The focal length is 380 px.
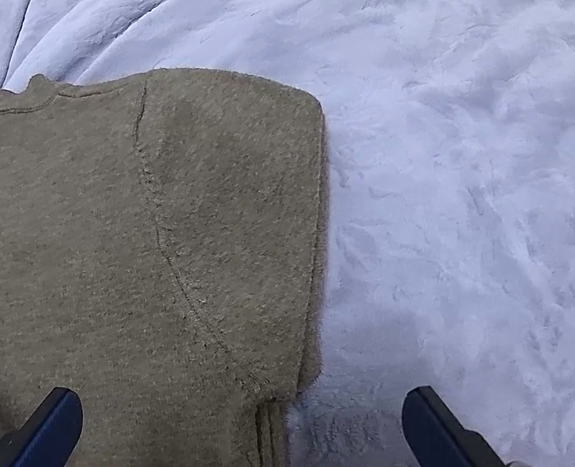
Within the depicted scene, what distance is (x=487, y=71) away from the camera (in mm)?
219

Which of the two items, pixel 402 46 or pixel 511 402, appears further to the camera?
pixel 402 46

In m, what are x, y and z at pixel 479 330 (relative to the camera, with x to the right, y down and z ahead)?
(0.103, 0.047, 0.181)

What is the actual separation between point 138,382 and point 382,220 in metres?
0.146

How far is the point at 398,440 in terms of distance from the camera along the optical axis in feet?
0.552

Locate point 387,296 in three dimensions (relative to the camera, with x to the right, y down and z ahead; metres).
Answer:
(0.051, 0.031, 0.190)

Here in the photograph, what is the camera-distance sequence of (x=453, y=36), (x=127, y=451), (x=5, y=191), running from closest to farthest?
(x=127, y=451) < (x=5, y=191) < (x=453, y=36)

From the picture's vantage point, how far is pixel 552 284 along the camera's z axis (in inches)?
7.28

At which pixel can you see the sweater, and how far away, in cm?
[133,293], 16.1 cm

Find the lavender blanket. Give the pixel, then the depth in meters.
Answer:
(467,169), 0.205 meters

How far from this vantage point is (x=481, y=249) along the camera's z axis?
19.2 cm

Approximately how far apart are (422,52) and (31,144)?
0.818ft

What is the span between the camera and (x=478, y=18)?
22.4 cm

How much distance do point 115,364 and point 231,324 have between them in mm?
58

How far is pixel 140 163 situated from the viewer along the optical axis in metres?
0.176

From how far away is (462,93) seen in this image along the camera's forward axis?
0.218m

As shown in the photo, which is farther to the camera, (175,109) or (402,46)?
(402,46)

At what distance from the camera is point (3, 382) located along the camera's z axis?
148mm

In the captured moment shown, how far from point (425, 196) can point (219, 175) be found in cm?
11.1
